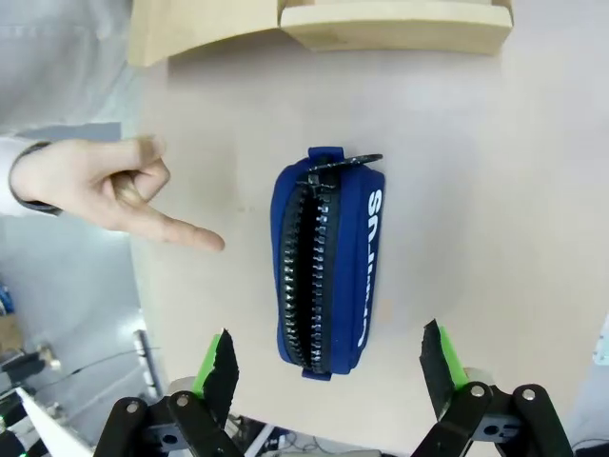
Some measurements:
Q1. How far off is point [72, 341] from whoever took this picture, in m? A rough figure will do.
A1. 2.08

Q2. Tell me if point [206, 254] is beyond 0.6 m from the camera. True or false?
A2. False.

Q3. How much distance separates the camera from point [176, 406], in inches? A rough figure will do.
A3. 4

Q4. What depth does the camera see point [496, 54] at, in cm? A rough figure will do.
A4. 26

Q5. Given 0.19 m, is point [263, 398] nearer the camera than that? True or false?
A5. False.

